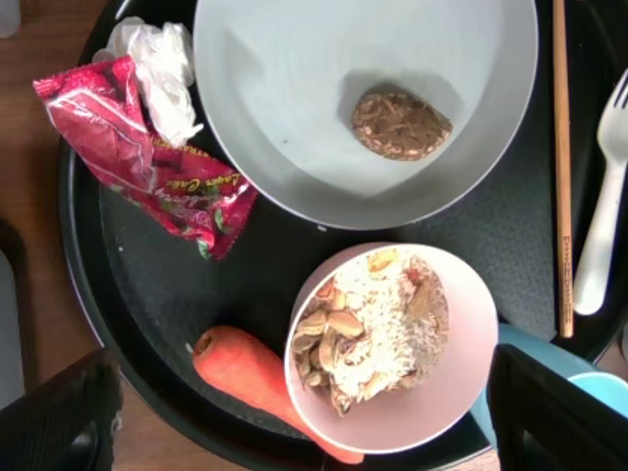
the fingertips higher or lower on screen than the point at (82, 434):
higher
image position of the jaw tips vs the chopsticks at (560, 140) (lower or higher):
lower
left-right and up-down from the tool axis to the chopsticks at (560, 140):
6.1 in to the right, 1.1 in down
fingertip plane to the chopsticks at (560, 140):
8.5 in
